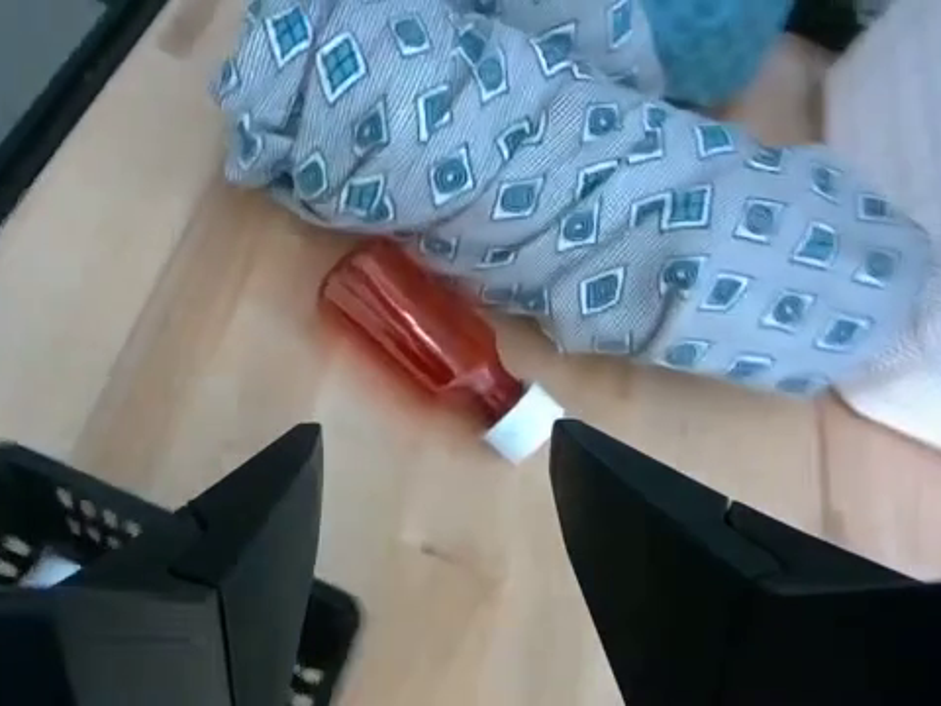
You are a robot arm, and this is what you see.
> To centre the grey cloth seen at <700, 253>, which direction would be productive to pan, right or left?
right
> If you guide a person sharing the camera's view toward the grey cloth seen at <700, 253> by clock directions, with 12 straight ahead, is it closer to 9 o'clock or 3 o'clock?
3 o'clock
